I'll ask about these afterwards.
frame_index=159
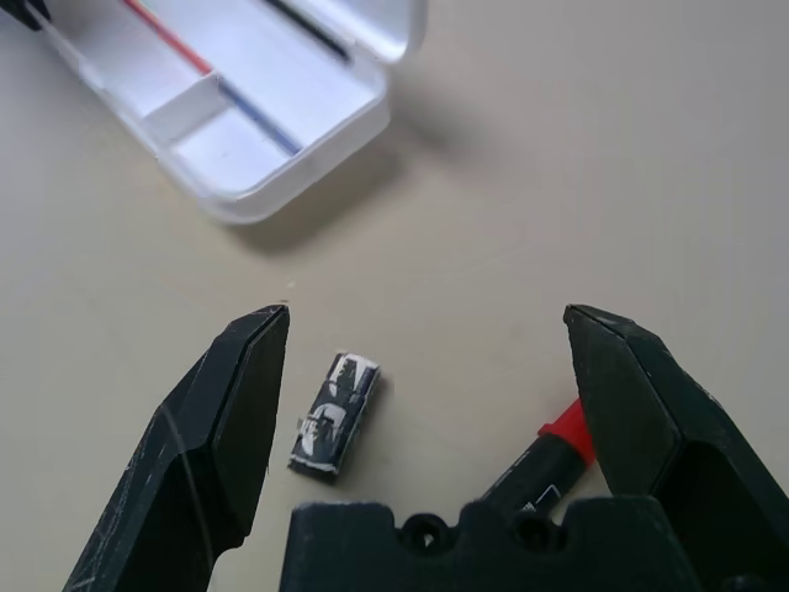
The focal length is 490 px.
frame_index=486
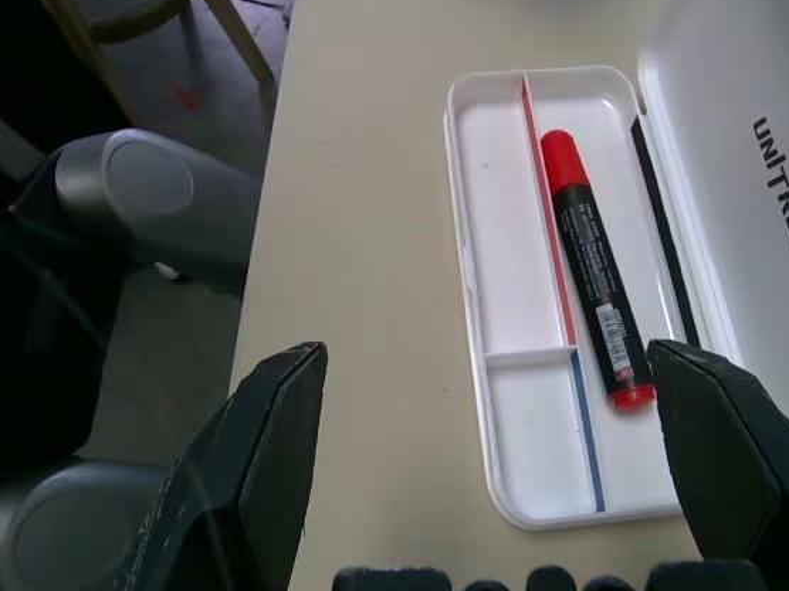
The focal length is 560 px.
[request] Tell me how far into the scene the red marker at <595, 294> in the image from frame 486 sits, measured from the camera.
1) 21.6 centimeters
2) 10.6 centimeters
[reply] 1
